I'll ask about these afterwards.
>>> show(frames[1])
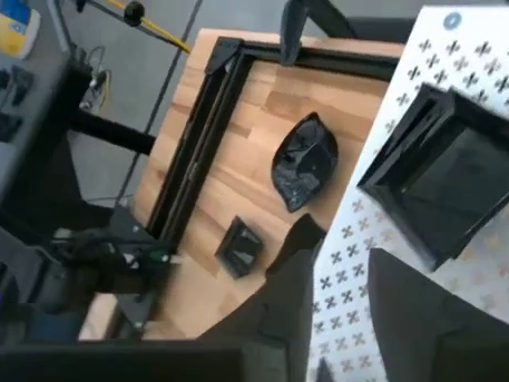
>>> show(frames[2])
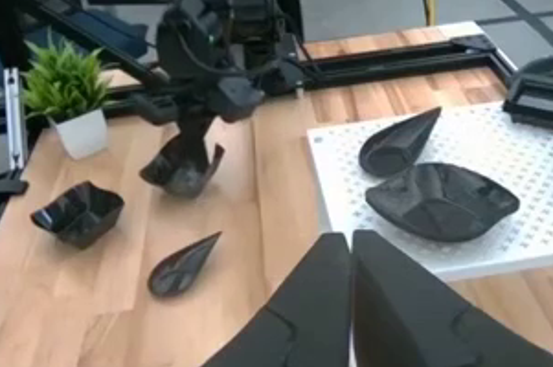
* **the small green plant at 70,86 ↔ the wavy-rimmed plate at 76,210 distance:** 186 millimetres
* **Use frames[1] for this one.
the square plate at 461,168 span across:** 64 millimetres
